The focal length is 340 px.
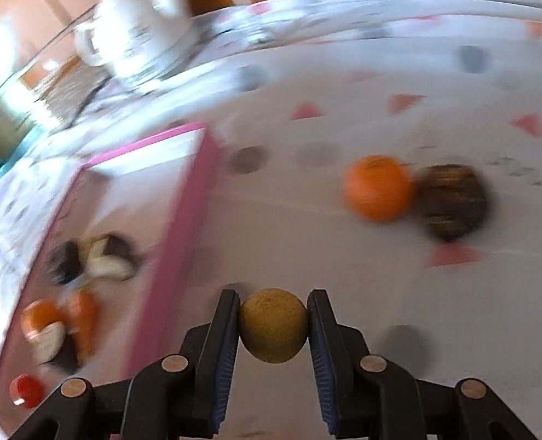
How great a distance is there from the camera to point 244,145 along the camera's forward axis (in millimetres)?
278

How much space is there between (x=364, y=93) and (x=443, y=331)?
20.0 centimetres

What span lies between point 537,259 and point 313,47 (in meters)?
0.265

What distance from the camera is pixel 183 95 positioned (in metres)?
0.361

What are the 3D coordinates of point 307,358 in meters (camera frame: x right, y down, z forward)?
(0.018, 0.071, 0.162)

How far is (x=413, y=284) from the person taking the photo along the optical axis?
0.163m

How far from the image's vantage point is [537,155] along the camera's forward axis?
17.0 cm

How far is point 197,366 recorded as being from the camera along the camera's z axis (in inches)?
3.01

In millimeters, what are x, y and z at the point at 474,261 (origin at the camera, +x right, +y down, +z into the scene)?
(109, 23, 155)

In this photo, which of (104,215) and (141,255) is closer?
(141,255)

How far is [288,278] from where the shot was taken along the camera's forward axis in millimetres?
194

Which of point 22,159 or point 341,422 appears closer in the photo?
point 341,422

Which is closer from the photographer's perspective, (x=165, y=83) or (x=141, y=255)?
(x=141, y=255)

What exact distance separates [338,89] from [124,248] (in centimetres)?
22.0

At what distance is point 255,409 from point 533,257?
16.8 cm

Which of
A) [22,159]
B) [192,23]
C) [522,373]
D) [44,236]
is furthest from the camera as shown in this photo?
[22,159]

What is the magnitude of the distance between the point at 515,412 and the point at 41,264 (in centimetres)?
39.2

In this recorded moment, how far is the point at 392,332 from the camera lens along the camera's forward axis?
15.3cm

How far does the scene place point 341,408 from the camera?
0.065 meters

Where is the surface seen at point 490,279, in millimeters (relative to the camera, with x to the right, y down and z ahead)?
(114, 32, 146)

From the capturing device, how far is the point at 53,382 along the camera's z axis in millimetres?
213

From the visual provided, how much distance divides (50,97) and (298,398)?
691 mm

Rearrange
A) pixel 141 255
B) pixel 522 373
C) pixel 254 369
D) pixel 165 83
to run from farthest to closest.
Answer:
pixel 165 83
pixel 141 255
pixel 254 369
pixel 522 373
